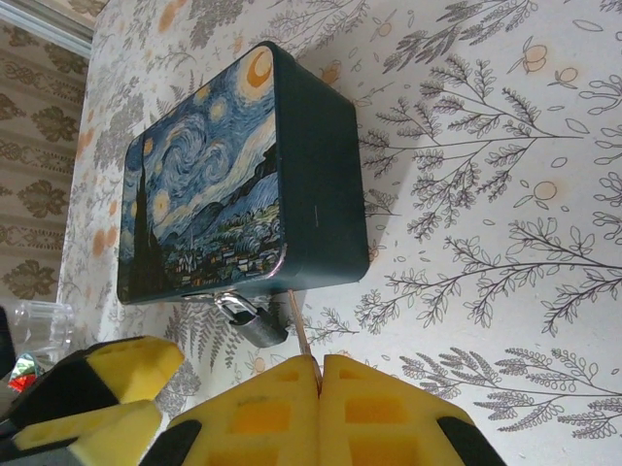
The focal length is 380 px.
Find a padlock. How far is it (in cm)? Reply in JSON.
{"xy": [256, 324], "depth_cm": 24.3}
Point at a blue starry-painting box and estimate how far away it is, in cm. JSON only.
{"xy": [243, 188], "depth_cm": 19.5}
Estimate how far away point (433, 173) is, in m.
0.21
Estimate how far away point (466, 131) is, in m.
0.20
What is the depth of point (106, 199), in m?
0.51
